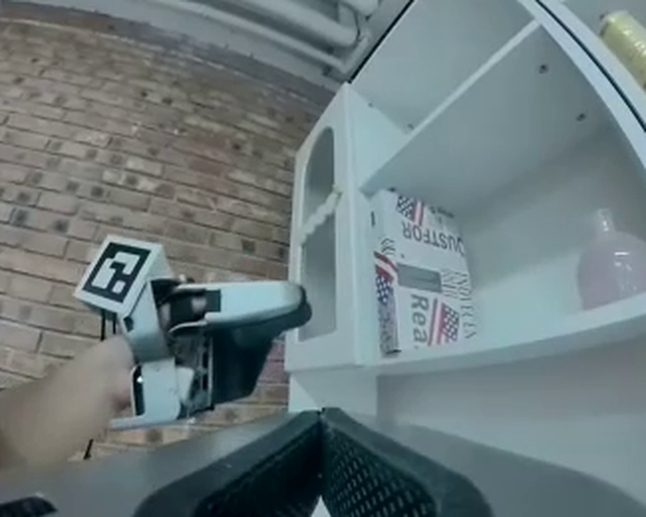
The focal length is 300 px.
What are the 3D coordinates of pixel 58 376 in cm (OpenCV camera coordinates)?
(-22.8, 10.2, 19.9)

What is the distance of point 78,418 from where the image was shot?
0.629ft

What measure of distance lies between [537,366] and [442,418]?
0.23m

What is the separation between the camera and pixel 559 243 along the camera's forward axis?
0.41 metres

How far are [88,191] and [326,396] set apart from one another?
32.37 inches

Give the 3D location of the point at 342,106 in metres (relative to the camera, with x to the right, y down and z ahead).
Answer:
(0.047, -0.357, 0.663)

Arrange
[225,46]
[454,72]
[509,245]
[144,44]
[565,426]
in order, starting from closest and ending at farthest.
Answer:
[565,426]
[509,245]
[454,72]
[144,44]
[225,46]

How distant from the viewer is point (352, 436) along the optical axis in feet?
0.27

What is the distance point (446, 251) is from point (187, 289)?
0.42 meters

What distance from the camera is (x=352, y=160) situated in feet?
1.91

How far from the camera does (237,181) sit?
36.39 inches

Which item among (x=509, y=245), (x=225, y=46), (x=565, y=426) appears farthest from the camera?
(x=225, y=46)

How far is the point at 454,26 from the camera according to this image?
0.51 meters

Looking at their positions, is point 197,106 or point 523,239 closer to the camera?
point 523,239

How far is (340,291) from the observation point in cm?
50.6

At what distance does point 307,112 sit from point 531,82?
40.56 inches

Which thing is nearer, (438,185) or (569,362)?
(569,362)

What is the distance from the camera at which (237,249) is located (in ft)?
2.77

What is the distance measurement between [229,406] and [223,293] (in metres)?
0.60

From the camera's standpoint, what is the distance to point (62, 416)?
0.612ft

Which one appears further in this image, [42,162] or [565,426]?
[42,162]

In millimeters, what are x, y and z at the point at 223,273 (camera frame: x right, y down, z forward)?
(-273, 41, 802)

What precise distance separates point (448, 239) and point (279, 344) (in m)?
0.53
